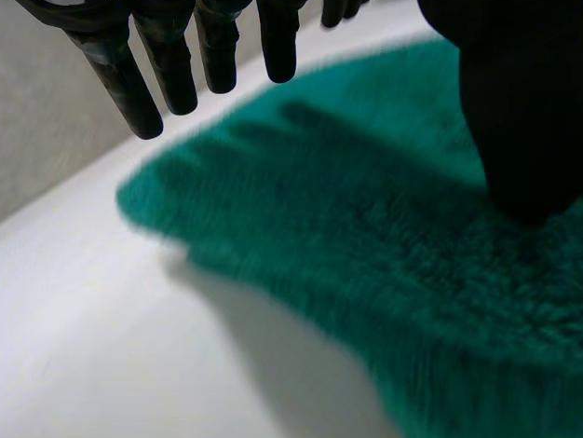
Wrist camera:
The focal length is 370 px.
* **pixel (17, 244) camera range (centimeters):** 42.4
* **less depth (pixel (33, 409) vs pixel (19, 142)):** pixel (33, 409)
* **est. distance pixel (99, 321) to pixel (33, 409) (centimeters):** 5.1
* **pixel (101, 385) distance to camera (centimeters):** 17.4
